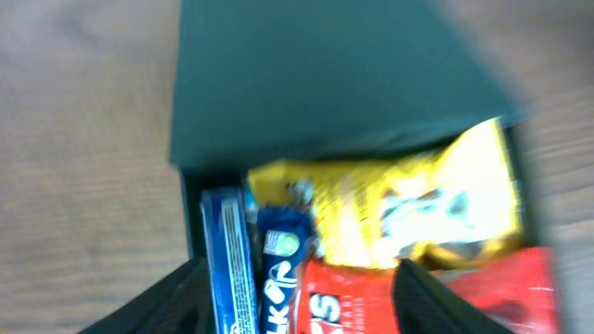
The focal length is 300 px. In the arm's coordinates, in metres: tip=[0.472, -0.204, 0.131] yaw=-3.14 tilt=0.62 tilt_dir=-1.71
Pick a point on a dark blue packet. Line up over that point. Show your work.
Dark blue packet: at (283, 223)
Where the gripper would land: (284, 249)
Gap right in the image ≈ -0.001 m
Gap up in the image ≈ 0.013 m
Image right, in the arm's axes = (cos(yaw), sin(yaw)) = (cos(-3.14), sin(-3.14)) = (-1.000, -0.002)
Image up, in the arm's axes = (-sin(yaw), cos(yaw)) = (0.002, -1.000)
Move = gap right * image right + gap up * image up = -0.001 * (-1.000, -0.002) + 0.013 * (0.002, -1.000) = (0.001, -0.013) m
Target = tip + move = (0.472, -0.204) + (0.001, -0.013) = (0.473, -0.217) m
Distance to move = sqrt(0.001^2 + (-0.013)^2) = 0.013 m
Lined up to begin with (within 0.02 m)? 0.013 < 0.02, so yes
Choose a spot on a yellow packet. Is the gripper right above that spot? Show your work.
Yellow packet: at (393, 208)
Where the gripper would land: (284, 249)
Gap right in the image ≈ 0.064 m
Gap up in the image ≈ 0.023 m
Image right, in the arm's axes = (cos(yaw), sin(yaw)) = (cos(-3.14), sin(-3.14)) = (-1.000, -0.002)
Image up, in the arm's axes = (-sin(yaw), cos(yaw)) = (0.002, -1.000)
Move = gap right * image right + gap up * image up = 0.064 * (-1.000, -0.002) + 0.023 * (0.002, -1.000) = (-0.064, -0.023) m
Target = tip + move = (0.472, -0.204) + (-0.064, -0.023) = (0.408, -0.227) m
Distance to move = sqrt((-0.064)^2 + (-0.023)^2) = 0.068 m
Lined up (within 0.02 m)? 0.068 >= 0.02, so no
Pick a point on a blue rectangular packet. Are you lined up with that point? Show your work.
Blue rectangular packet: at (221, 203)
Where the gripper would land: (284, 249)
Gap right in the image ≈ -0.035 m
Gap up in the image ≈ 0.023 m
Image right, in the arm's axes = (cos(yaw), sin(yaw)) = (cos(-3.14), sin(-3.14)) = (-1.000, -0.002)
Image up, in the arm's axes = (-sin(yaw), cos(yaw)) = (0.002, -1.000)
Move = gap right * image right + gap up * image up = -0.035 * (-1.000, -0.002) + 0.023 * (0.002, -1.000) = (0.035, -0.023) m
Target = tip + move = (0.472, -0.204) + (0.035, -0.023) = (0.507, -0.227) m
Distance to move = sqrt(0.035^2 + (-0.023)^2) = 0.042 m
Lined up (within 0.02 m)? 0.042 >= 0.02, so no
